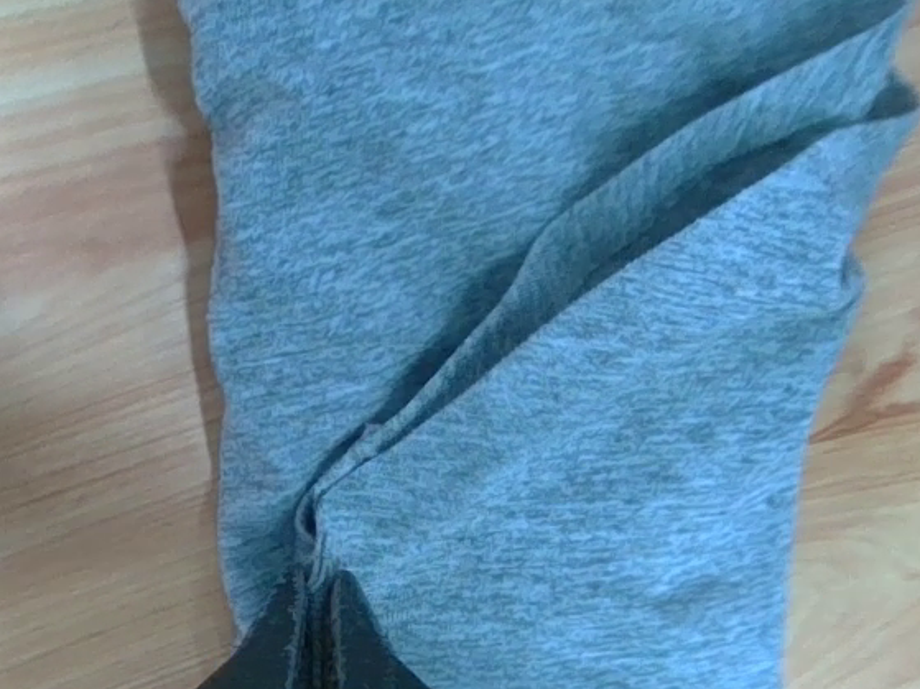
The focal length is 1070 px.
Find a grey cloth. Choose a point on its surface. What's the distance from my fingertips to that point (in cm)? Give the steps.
Where the fingertips would meet: at (319, 600), depth ≈ 14.9 cm
Grey cloth: at (562, 106), depth ≈ 14.7 cm
Forward = object depth − fingertip depth = 14.7 − 14.9 = -0.2 cm
Right of the fingertips ≈ 3.4 cm
Down from the fingertips ≈ -6.8 cm
Straight-line distance = √(forward² + right² + down²) = √((-0.2)² + 3.4² + (-6.8)²) = 7.6 cm
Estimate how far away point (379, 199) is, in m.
0.143
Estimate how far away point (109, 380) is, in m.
0.147
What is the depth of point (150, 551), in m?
0.154
